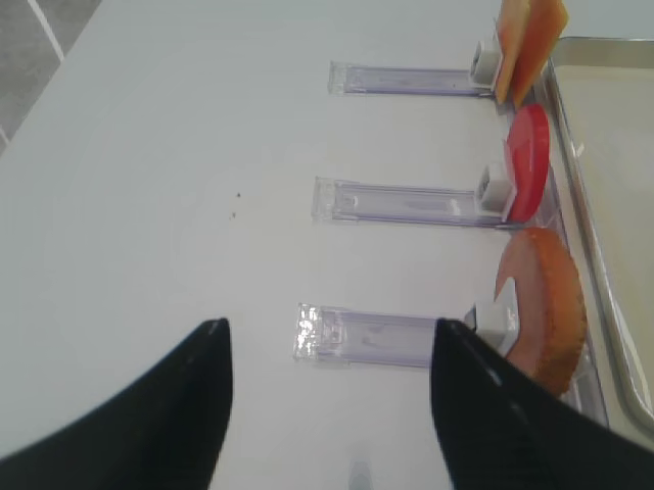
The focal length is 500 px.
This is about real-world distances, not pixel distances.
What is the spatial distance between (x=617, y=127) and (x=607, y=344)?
209 mm

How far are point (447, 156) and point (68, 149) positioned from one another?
32.8cm

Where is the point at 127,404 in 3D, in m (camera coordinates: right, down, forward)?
(-0.032, 0.029, 0.079)

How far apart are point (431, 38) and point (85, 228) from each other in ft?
1.238

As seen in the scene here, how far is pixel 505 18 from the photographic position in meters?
0.427

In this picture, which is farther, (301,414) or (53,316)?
(53,316)

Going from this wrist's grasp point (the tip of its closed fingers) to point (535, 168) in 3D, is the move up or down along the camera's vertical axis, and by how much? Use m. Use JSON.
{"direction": "up", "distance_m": 0.062}

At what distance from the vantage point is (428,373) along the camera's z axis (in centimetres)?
31.5

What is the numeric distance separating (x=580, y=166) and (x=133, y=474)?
0.424 metres

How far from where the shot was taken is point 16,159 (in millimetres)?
436

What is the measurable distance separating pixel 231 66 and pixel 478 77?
24.0cm

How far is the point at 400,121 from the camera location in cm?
45.0

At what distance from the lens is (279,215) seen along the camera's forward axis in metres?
0.391

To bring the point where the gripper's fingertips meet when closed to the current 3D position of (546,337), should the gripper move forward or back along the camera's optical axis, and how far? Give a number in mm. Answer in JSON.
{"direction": "forward", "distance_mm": 115}

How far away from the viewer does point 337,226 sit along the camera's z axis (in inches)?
15.12

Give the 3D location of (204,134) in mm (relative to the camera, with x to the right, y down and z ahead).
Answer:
(-110, -79, 448)

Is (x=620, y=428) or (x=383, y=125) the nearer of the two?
(x=620, y=428)

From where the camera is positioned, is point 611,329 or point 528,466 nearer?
point 528,466

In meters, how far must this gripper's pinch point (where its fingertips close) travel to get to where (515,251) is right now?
0.196

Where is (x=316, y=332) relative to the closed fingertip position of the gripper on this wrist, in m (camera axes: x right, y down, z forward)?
(-0.009, 0.045, 0.213)

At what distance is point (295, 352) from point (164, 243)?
13.5 cm

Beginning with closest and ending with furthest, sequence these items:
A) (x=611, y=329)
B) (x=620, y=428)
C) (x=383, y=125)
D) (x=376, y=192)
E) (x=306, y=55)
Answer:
(x=620, y=428)
(x=611, y=329)
(x=376, y=192)
(x=383, y=125)
(x=306, y=55)

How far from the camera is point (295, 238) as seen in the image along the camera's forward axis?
379mm

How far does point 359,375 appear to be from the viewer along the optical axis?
316 mm

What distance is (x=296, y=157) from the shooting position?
42.7cm

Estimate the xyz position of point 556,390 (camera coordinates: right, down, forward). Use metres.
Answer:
(0.111, 0.082, 0.246)

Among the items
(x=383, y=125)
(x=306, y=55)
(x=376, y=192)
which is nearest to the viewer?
(x=376, y=192)
